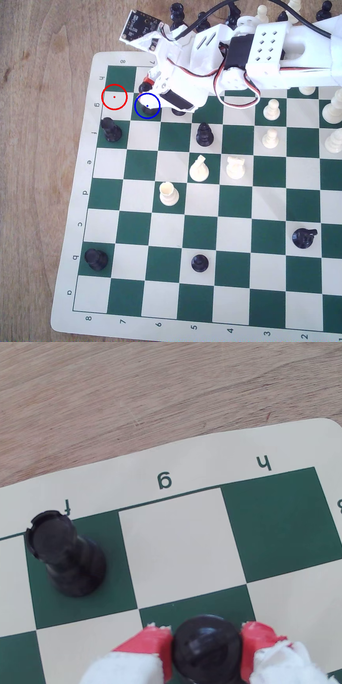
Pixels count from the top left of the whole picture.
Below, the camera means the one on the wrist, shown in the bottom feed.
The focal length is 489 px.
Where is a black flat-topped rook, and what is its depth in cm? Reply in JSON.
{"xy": [63, 554], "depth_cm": 14.0}
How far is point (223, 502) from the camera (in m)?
0.174
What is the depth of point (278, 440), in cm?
18.2
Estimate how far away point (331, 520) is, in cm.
17.1
